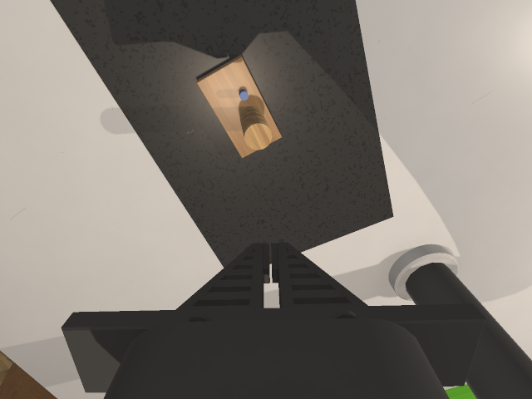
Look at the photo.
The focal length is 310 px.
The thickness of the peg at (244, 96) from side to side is 0.007 m.
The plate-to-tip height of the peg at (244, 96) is 0.010 m.
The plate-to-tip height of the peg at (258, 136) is 0.047 m.
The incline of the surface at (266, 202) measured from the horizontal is 0 deg.
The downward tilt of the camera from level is 57 deg.
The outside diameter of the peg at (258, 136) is 0.021 m.
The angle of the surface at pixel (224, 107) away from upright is 90 deg.
